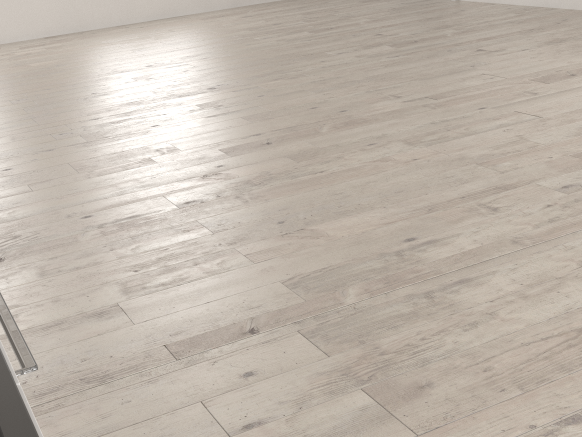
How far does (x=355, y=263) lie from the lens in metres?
3.58

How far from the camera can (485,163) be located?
4637 millimetres

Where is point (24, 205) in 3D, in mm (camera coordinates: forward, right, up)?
(4676, -1420, 68)

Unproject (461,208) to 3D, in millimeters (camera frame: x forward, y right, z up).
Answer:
(4048, 768, 49)

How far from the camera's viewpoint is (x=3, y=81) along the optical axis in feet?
27.8

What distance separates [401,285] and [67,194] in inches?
86.7

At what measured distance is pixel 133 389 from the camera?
2.82 meters

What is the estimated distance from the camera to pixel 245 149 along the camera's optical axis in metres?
5.32

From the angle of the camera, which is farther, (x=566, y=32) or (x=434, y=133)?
(x=566, y=32)

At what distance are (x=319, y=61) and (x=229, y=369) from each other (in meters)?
5.33

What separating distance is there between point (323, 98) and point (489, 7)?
445cm

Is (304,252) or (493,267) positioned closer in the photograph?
(493,267)

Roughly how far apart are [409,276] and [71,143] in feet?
10.4

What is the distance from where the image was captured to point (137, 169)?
5.12m

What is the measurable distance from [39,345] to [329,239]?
4.29 ft

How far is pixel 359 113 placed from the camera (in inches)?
232

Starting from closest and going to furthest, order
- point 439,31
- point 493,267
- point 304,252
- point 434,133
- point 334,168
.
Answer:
point 493,267
point 304,252
point 334,168
point 434,133
point 439,31

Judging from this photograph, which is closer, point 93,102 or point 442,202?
point 442,202

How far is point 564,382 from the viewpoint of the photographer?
2.65 m

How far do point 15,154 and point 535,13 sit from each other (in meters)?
5.93

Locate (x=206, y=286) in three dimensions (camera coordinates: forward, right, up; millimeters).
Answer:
(3496, -331, -262)

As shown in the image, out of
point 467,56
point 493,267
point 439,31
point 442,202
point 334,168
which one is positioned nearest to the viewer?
point 493,267

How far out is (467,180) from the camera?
4407 millimetres
